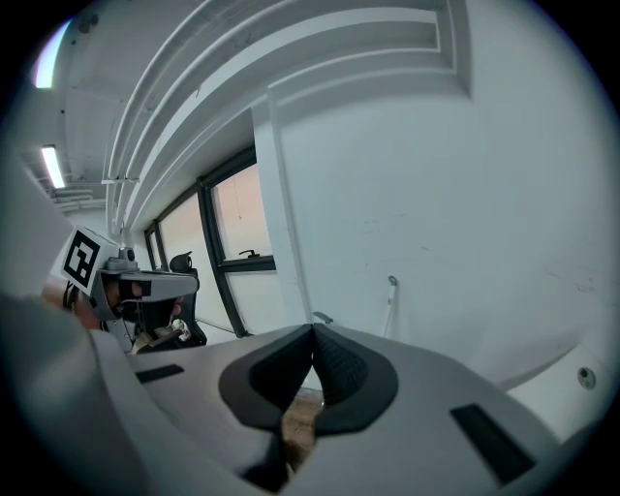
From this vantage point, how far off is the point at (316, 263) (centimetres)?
Roughly 65.5 cm
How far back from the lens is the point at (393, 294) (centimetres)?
Roughly 55.7 cm
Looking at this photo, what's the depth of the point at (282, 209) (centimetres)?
Roughly 61.0 cm
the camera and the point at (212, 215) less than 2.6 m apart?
Yes
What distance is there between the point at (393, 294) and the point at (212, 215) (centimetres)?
Roughly 152.2 cm
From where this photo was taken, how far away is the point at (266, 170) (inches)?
Roughly 23.4 in
